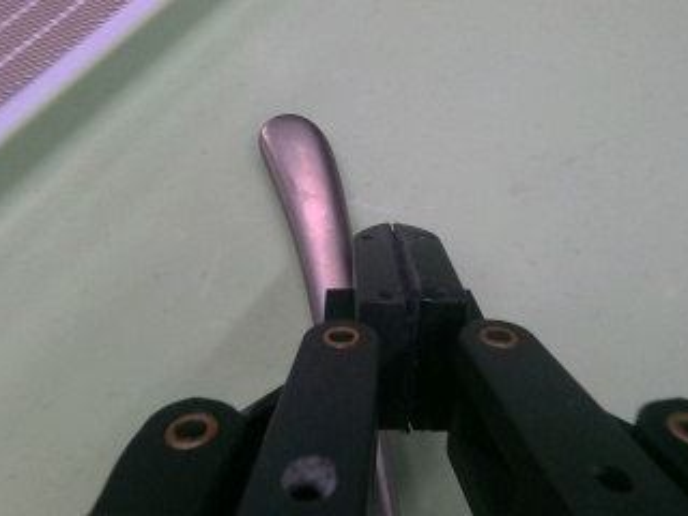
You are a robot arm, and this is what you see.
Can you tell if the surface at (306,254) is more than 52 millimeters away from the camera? yes
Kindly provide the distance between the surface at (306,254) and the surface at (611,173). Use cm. around 9.2 centimeters
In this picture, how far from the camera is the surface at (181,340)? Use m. around 0.112 meters
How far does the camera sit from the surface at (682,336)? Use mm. around 116 millimeters
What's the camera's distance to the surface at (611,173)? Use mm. around 134 millimeters
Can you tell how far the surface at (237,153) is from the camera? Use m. around 0.132 meters
